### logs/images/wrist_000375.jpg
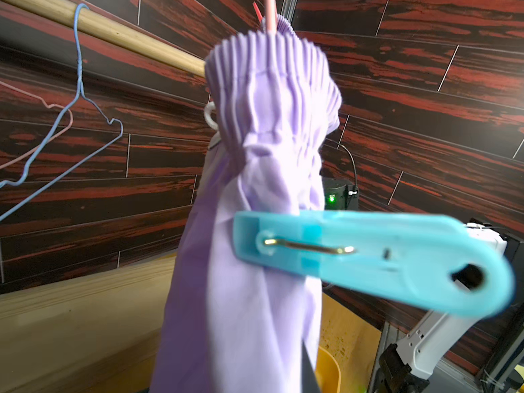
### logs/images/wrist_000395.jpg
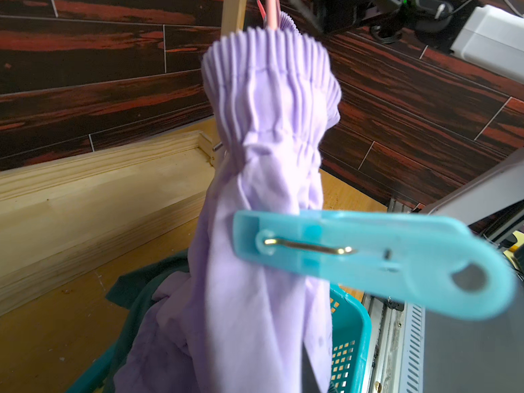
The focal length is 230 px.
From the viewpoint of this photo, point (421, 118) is 61.1 centimetres away.
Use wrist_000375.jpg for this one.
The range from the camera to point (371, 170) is 73.4 centimetres.
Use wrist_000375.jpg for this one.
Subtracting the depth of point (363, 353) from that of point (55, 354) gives -17.7 centimetres.
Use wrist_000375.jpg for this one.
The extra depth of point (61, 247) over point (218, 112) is 48.5 centimetres.
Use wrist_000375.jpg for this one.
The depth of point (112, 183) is 60.6 centimetres.
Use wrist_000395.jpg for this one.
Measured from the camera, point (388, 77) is 61.5 centimetres away.
